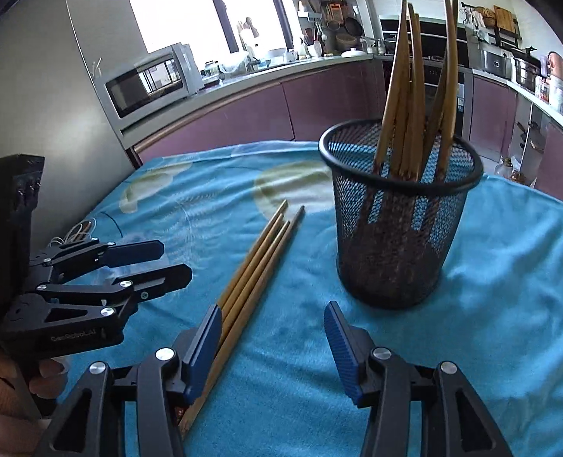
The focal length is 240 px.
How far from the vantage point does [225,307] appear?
0.169m

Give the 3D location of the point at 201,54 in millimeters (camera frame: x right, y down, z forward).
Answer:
(-528, -1228, 1256)

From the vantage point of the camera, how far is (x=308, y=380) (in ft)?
0.398

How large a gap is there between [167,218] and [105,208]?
233 mm

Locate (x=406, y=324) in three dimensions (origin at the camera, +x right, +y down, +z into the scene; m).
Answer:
(0.084, 0.061, 0.132)

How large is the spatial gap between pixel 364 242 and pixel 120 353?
217 mm

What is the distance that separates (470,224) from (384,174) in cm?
12.5

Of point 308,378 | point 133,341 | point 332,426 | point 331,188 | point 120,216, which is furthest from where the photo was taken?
point 120,216

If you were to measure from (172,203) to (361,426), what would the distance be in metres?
0.336

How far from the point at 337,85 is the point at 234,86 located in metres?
0.912

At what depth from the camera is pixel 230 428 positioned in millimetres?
104

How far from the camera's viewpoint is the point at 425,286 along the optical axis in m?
0.132

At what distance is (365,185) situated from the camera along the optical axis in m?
0.097

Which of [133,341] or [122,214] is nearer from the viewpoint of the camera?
[133,341]

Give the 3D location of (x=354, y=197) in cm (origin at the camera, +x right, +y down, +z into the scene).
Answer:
(3.5, -1.5, 11.0)

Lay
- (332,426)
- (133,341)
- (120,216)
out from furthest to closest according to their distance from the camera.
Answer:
1. (120,216)
2. (133,341)
3. (332,426)

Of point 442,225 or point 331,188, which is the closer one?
point 442,225

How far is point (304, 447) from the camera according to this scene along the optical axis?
8.9 cm

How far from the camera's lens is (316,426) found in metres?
0.098

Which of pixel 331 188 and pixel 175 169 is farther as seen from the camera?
pixel 175 169

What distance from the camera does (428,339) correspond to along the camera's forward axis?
0.393 feet

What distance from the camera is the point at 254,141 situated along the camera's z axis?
0.975 metres

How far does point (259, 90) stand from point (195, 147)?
0.402 meters
